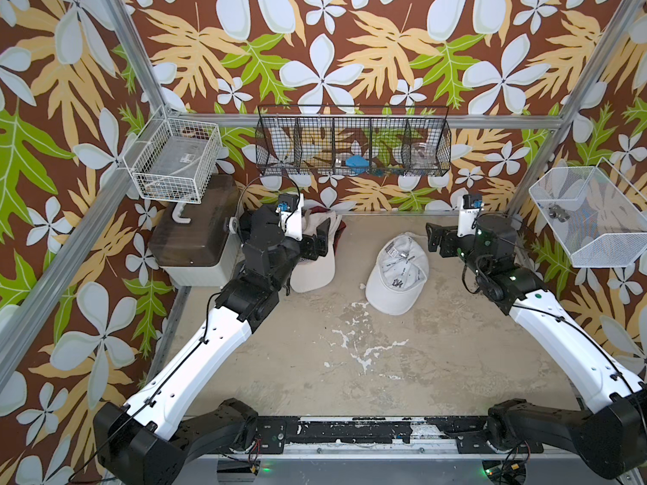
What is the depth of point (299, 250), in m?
0.616
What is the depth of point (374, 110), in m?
0.943
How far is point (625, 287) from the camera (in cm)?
74.8
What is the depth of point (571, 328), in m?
0.479
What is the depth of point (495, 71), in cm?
85.4
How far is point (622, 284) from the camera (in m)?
0.759
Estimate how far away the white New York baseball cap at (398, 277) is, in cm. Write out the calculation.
Edges: (373, 269), (424, 285)
Actual span ≈ 17.1 cm
Span in the image = √((424 − 373)² + (285 − 269)²) = 53 px
Focal length ≈ 310 px
Distance from the camera = focal length × actual span / span in the image = 310 × 17.1 / 53 = 100.0 cm
